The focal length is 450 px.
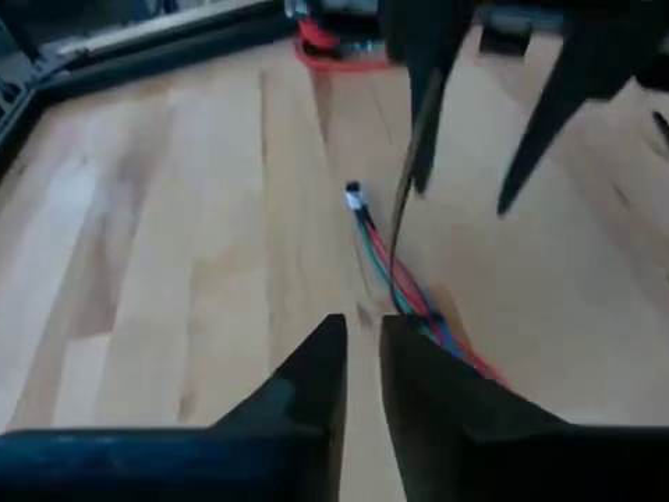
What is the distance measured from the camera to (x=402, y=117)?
1.089 ft

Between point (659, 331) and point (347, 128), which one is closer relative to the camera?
point (659, 331)

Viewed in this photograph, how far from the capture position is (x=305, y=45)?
17.01 inches

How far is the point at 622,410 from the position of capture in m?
0.174

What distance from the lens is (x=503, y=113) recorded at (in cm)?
31.1

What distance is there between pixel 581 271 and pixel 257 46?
0.395 metres

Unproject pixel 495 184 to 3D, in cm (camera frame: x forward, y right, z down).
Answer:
(26.7, 9.4, -3.9)

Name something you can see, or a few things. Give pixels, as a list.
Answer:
- cables (399, 285)

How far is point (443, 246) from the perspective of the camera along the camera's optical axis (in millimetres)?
245

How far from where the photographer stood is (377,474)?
0.573 feet

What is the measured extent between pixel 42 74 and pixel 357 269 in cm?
46.4

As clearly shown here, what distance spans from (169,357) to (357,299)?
102 millimetres

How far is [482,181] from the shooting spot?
271 millimetres

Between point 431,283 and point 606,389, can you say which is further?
point 431,283

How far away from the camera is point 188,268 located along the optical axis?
0.272 m

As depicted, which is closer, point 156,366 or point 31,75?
point 156,366

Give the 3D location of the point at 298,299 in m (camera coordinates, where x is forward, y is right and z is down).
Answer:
(0.240, -0.019, 0.026)

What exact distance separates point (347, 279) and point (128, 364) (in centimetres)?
12.4
